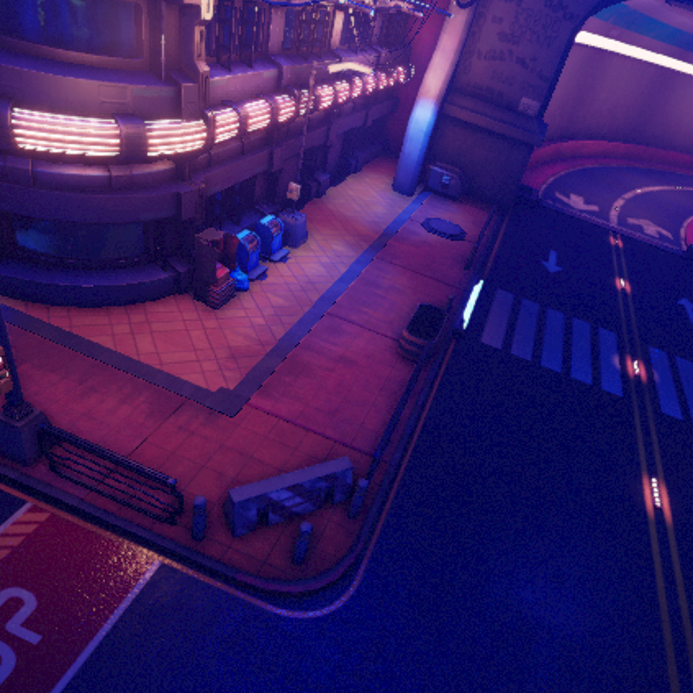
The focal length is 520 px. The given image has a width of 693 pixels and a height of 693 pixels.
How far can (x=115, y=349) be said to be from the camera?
13145mm

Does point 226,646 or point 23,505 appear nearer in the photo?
point 226,646

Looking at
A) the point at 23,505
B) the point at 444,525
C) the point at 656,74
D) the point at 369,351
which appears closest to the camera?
the point at 23,505

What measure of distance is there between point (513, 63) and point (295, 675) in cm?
2773

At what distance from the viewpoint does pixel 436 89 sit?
2507 cm

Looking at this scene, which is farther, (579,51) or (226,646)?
(579,51)

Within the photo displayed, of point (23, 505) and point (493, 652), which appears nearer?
point (493, 652)

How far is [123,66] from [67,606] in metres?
10.8

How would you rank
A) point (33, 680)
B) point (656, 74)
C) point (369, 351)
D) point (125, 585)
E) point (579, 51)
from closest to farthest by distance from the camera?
point (33, 680), point (125, 585), point (369, 351), point (579, 51), point (656, 74)

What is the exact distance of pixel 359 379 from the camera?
14169 millimetres

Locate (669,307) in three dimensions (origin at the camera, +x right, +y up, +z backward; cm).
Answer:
(1505, 175, -2366)

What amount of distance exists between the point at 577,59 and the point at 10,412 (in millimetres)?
41217

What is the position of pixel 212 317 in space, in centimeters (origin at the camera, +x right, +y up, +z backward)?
(-369, 73, -1509)

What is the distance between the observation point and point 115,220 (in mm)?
13273

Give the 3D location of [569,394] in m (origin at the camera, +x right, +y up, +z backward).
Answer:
(7.08, -1.56, -16.06)

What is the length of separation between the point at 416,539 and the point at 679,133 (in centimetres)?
5892

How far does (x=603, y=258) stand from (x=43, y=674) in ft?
92.0

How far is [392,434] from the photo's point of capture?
12.6 m

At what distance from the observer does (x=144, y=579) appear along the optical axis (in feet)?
28.9

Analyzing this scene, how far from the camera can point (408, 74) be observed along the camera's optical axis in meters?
28.8

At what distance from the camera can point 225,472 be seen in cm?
1074

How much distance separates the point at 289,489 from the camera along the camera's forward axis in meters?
9.72

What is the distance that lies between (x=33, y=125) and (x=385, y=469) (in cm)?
993
